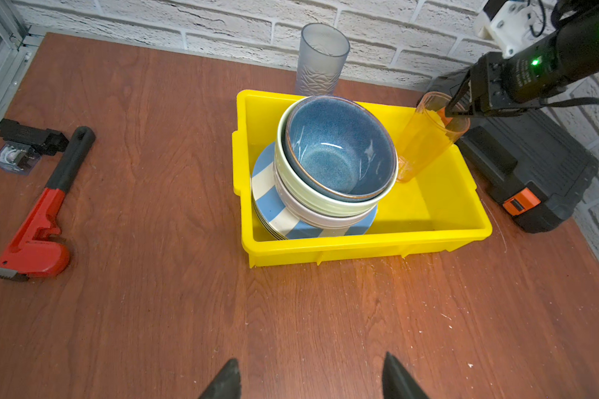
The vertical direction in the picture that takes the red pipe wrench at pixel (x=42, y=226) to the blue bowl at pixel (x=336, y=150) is up.
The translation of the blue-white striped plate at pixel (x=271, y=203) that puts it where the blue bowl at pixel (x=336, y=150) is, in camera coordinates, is 9.3 cm right, 7.4 cm up and 0.9 cm forward.
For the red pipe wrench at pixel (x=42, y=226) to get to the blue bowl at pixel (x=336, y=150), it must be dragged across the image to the right.
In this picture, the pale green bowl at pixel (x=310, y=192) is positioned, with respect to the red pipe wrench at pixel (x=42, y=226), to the right.
